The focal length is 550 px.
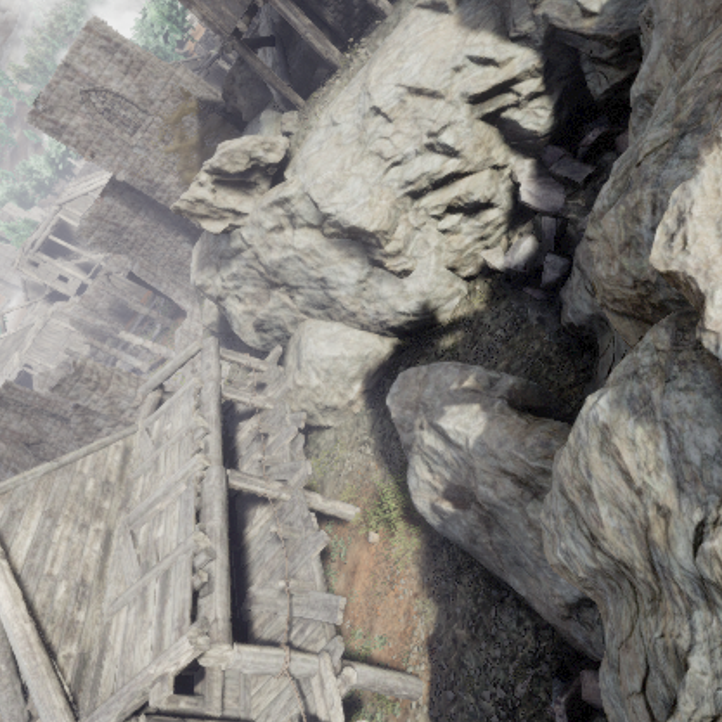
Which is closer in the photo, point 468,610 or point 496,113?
point 468,610

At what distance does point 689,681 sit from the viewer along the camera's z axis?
3.39m

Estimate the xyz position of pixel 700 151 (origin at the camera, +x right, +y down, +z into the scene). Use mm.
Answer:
(2480, -1528, 3648)

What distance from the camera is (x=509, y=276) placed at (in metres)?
14.5

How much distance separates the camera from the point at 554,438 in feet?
28.2

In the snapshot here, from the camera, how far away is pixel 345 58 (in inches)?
683

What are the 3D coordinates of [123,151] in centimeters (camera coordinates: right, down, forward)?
(-1234, -1116, 2920)

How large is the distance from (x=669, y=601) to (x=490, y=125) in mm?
12994

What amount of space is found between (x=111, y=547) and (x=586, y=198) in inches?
535

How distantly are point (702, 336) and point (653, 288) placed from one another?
2290 millimetres

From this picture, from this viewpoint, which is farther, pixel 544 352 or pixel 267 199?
pixel 267 199

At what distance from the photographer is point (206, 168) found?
16.9 metres

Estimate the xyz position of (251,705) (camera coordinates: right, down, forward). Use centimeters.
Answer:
(-211, 687, 1267)

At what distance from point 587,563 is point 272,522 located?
11571 mm

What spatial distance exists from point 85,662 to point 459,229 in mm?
12625

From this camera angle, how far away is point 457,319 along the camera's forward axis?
15863 millimetres

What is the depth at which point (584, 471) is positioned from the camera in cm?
457

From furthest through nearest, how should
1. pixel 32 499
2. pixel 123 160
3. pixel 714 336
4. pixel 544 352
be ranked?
1. pixel 123 160
2. pixel 32 499
3. pixel 544 352
4. pixel 714 336

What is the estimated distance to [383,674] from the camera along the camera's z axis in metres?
12.0

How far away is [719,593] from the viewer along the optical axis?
10.9 feet

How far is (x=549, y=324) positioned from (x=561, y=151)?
450 centimetres

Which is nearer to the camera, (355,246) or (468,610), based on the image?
(468,610)

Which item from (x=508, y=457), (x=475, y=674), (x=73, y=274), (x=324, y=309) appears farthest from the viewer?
(x=73, y=274)
